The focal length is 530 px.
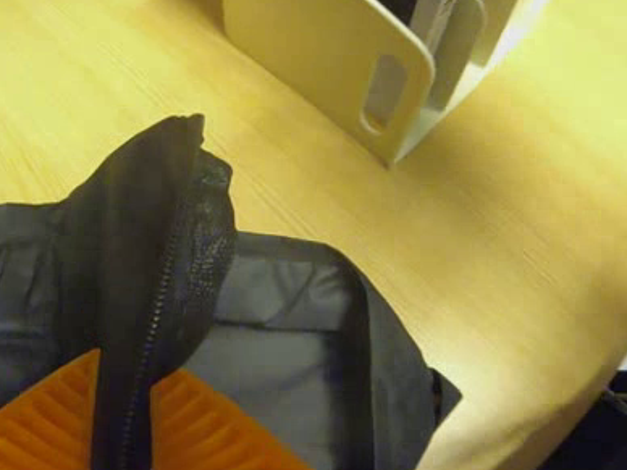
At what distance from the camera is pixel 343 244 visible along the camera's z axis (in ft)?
1.309

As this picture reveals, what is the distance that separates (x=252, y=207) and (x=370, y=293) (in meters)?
0.123

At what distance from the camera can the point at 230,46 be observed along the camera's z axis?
1.504ft

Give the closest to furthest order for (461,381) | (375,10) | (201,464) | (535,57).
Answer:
1. (201,464)
2. (375,10)
3. (461,381)
4. (535,57)

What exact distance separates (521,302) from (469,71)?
0.247 metres

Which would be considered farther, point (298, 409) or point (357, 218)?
point (357, 218)

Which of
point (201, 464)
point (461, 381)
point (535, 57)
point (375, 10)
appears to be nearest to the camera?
point (201, 464)

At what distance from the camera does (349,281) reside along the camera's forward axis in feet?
1.141

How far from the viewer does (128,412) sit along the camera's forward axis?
105mm

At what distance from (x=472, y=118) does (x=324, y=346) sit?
281 millimetres

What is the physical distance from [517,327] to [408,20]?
27.7cm

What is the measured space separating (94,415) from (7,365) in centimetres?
20.9

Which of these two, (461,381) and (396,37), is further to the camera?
(461,381)

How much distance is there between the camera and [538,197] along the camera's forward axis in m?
0.451

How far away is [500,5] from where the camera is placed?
1.312ft

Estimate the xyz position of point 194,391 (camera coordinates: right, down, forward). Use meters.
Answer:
(-0.026, 0.044, 0.121)

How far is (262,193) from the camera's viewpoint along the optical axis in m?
0.404

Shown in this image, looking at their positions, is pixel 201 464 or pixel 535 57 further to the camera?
pixel 535 57

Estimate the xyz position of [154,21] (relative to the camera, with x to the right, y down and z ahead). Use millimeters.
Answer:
(-148, -241, 456)

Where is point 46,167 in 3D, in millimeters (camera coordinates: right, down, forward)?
(-216, -61, 376)

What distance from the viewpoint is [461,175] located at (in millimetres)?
444

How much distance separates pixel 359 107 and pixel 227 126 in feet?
0.372

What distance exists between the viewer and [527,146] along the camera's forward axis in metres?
0.472
